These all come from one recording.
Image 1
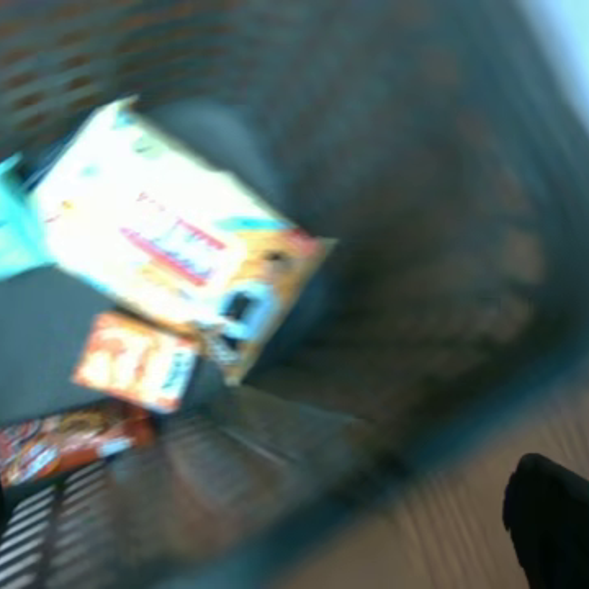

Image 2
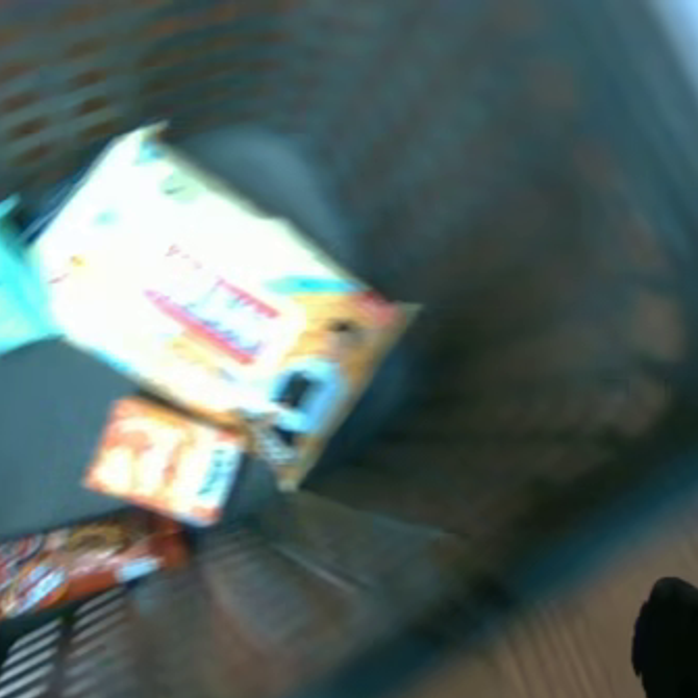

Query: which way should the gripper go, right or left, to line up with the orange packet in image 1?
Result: left
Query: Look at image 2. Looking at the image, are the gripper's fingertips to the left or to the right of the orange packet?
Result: right
